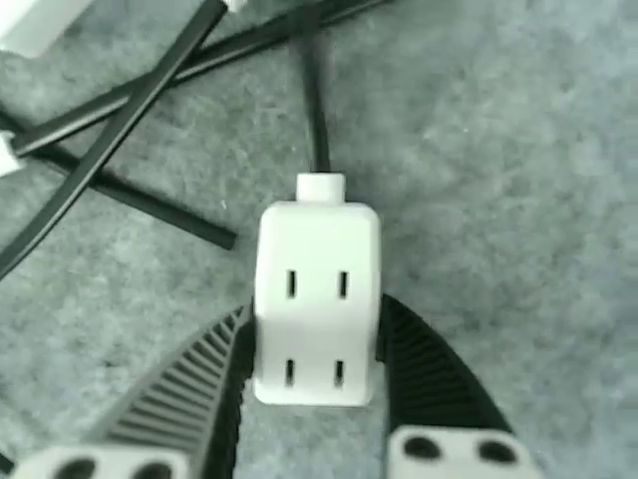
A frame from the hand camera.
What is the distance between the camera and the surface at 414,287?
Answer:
Around 126 millimeters
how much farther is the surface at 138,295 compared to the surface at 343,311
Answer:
Around 22 millimeters
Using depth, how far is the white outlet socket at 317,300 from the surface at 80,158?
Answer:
Around 73 millimeters
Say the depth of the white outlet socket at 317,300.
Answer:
Around 107 millimeters
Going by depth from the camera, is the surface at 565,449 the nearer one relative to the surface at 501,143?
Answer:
No
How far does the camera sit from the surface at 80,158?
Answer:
Around 119 millimeters
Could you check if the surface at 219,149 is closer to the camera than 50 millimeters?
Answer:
No
